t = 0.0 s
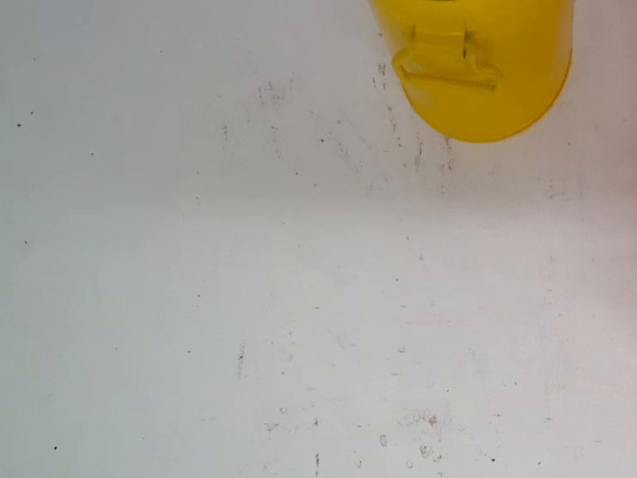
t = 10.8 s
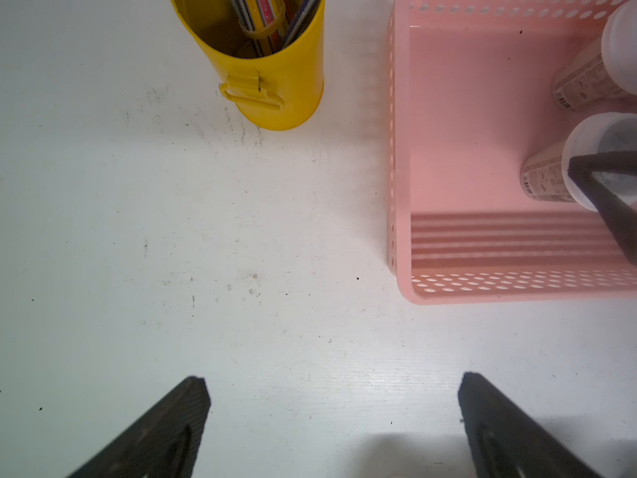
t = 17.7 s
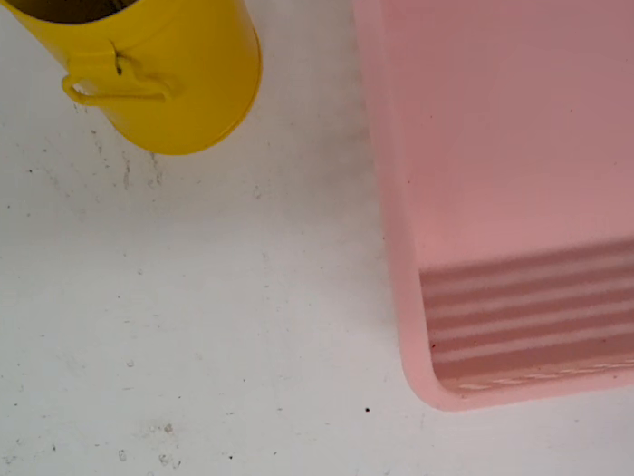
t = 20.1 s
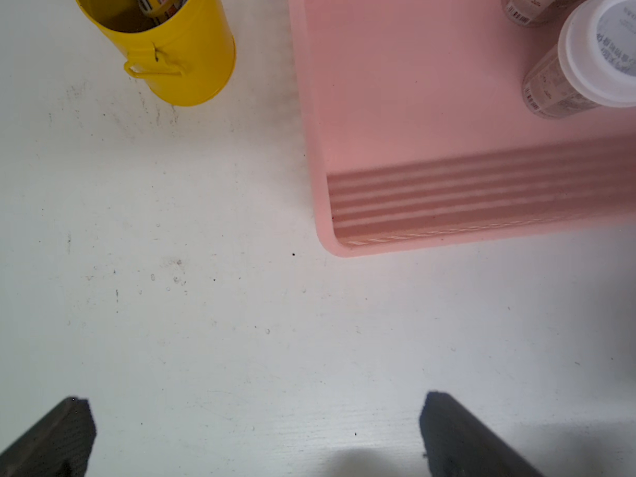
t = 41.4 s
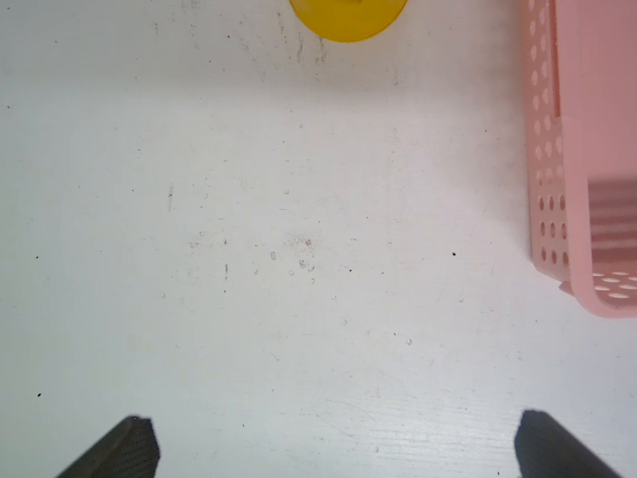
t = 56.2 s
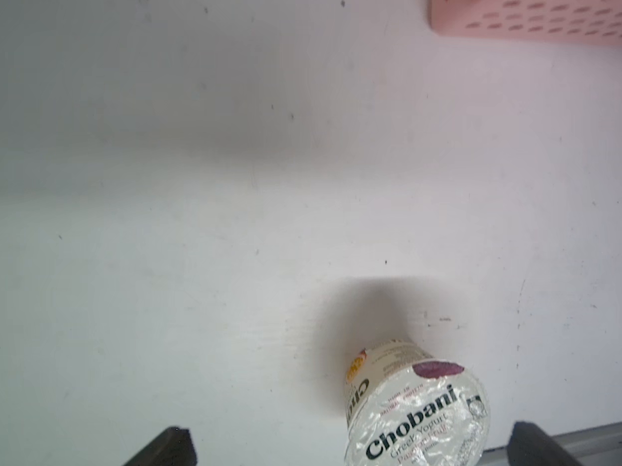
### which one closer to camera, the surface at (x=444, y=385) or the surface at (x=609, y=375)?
the surface at (x=444, y=385)

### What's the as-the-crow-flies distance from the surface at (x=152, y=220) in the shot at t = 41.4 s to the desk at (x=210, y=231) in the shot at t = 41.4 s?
around 1.8 inches

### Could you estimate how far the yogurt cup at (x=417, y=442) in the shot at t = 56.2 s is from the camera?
around 7.4 inches

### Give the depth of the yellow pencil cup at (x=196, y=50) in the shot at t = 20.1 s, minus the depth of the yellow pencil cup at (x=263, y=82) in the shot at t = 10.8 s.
2.5 inches

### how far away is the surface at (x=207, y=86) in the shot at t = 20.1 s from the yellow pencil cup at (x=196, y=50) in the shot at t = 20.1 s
around 2.1 inches

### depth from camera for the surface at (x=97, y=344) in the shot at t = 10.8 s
around 10.8 inches

